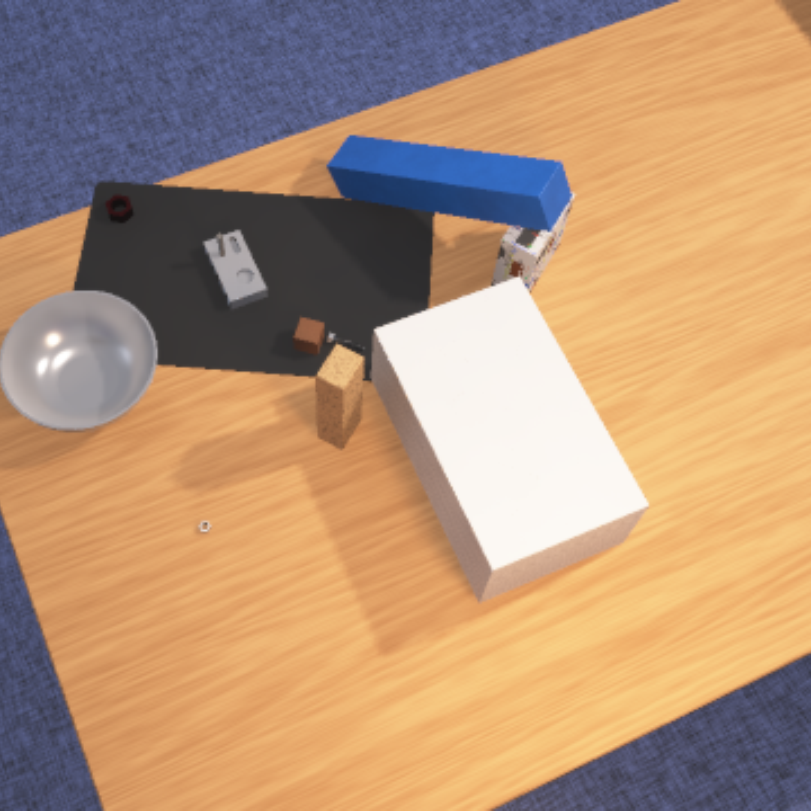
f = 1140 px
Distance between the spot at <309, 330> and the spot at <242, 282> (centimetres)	10 cm
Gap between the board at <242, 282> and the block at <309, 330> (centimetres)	5 cm
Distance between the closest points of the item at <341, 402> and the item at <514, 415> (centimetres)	3 cm
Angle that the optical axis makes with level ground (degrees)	64°
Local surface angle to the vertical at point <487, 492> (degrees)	90°
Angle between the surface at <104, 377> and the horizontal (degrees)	0°
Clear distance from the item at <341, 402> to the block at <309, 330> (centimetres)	6 cm
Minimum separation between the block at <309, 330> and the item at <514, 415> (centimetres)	6 cm
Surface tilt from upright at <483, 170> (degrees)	65°
